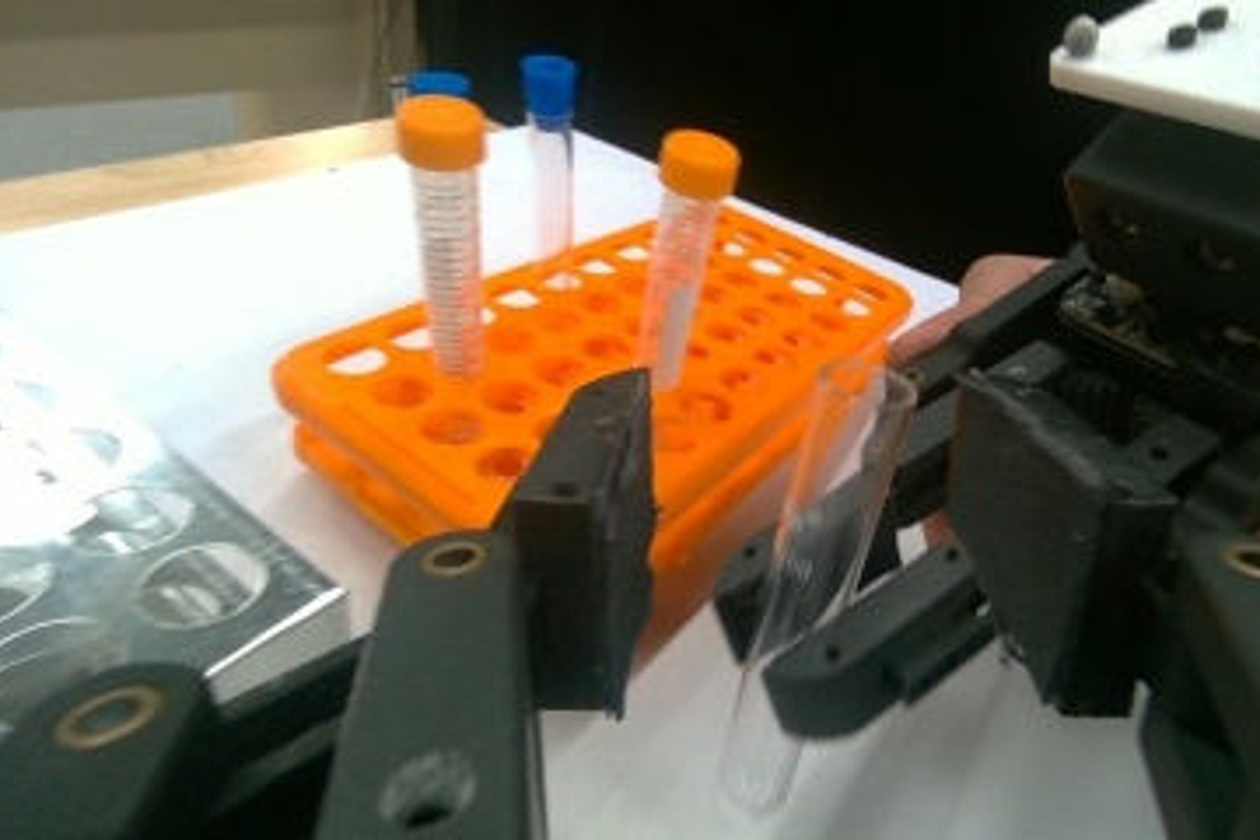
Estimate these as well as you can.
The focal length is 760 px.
### How wide must the gripper open to fit around the orange screw cap at (442,120) (cm)?
2.0 cm

### Any idea how far the orange plastic rack at (421,439) is from the orange screw cap at (442,120) (cm)?
8.4 cm

### Find the distance between the orange screw cap at (442,120) and the camera. Answer in cm.
18.4 cm

### Give me the range from the camera to the orange plastic rack. Answer in cm.
21.2 cm

